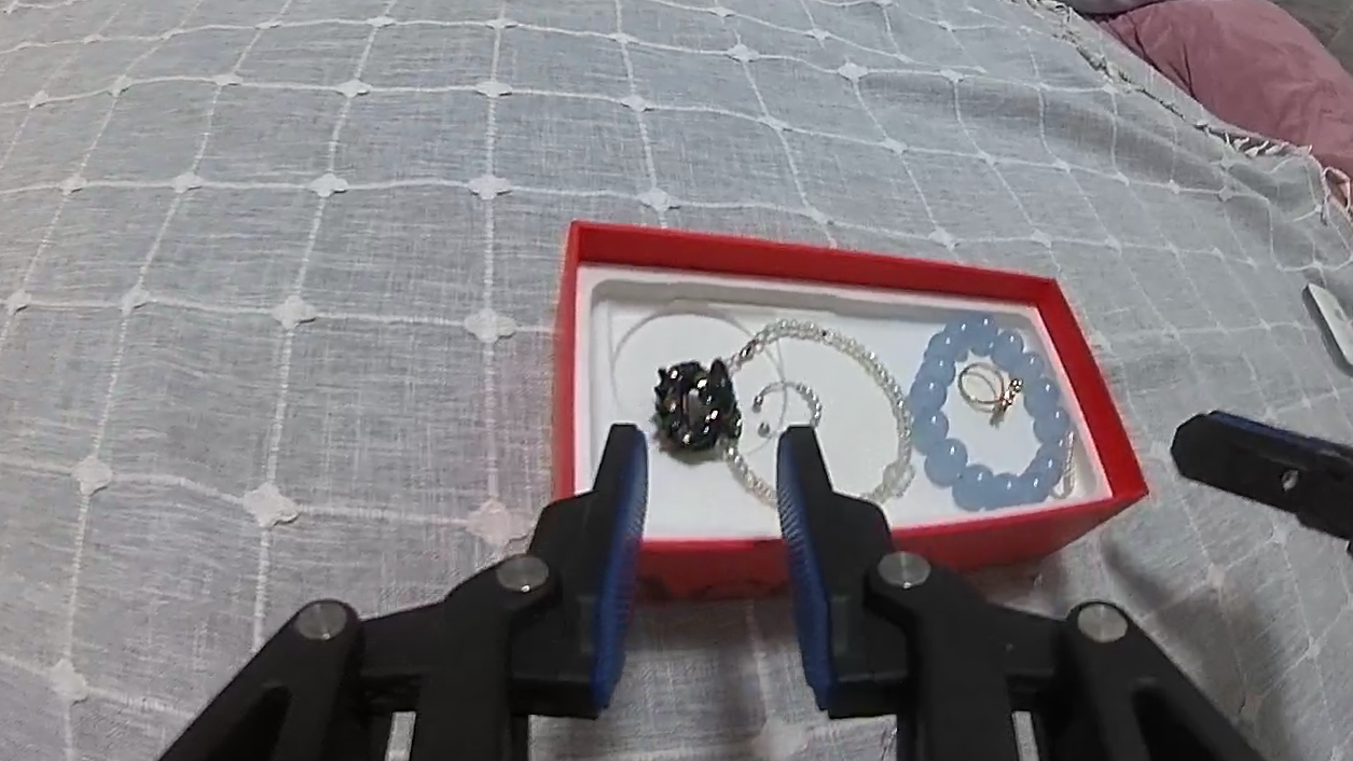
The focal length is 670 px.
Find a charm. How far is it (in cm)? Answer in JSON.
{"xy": [696, 412], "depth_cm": 16.5}
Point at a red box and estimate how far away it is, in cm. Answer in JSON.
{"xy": [691, 568], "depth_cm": 14.3}
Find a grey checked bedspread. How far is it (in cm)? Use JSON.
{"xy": [230, 174], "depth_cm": 22.8}
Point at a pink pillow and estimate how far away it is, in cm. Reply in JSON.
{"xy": [1242, 57], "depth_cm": 60.2}
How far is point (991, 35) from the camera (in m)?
0.515
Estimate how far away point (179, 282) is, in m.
0.190
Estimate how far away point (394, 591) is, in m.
0.154
